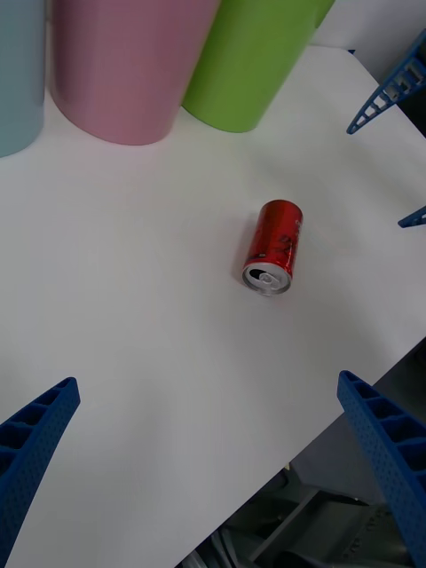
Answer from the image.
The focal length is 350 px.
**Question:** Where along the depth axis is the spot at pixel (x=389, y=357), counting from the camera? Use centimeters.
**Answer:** 41

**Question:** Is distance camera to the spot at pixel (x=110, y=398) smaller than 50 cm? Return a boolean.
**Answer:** True

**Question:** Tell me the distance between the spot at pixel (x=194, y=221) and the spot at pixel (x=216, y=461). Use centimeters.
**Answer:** 24

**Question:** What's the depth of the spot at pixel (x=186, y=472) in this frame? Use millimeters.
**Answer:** 252

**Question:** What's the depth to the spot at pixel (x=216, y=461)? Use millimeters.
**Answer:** 266

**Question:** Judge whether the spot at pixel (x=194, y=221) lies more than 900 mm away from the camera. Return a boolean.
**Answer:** False

